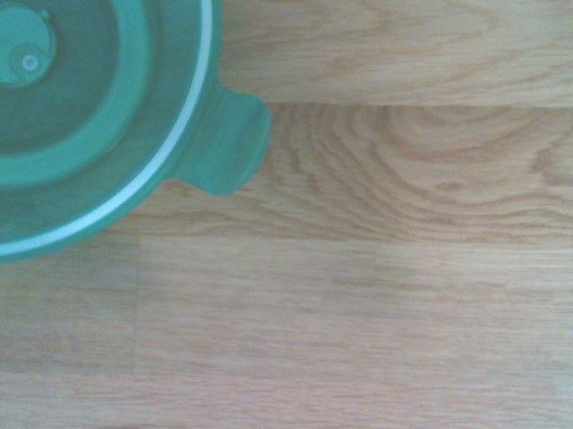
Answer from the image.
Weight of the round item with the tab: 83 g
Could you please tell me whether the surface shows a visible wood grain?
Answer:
Yes, it does.
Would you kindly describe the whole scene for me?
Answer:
A round green lid with a protruding tab is partly in view at the upper left. It rests on a light wooden surface made of joined boards with visible grain. The rest of the surface is clear.
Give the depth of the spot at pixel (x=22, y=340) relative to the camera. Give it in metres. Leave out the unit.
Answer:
0.21
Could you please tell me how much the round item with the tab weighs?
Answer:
83 g
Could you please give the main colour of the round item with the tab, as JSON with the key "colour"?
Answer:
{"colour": "green"}
